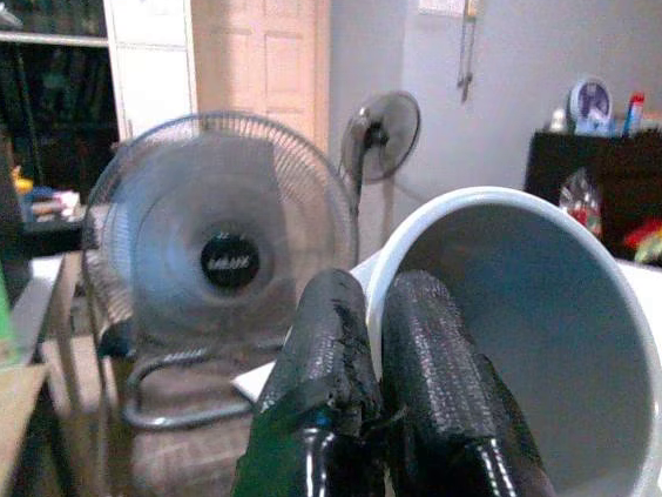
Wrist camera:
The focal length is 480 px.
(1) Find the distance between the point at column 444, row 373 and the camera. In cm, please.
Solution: 6.2 cm
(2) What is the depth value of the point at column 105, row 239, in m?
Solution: 0.731 m
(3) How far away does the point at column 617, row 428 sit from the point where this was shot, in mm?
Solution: 105 mm
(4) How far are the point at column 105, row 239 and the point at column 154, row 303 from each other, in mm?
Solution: 126 mm
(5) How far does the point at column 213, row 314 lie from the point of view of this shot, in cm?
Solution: 79.9 cm
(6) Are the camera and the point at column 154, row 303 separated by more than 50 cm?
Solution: Yes
